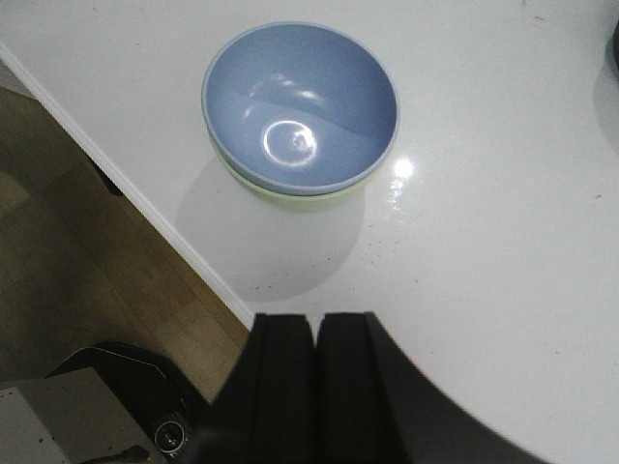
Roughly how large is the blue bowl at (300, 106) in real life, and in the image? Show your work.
Actual span ≈ 13.3 cm
Opposite edges: (203, 109), (397, 109)
Apparent span = 397 − 203 = 194 px
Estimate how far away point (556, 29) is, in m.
0.46
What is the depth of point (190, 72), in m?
0.42
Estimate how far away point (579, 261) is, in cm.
36.1
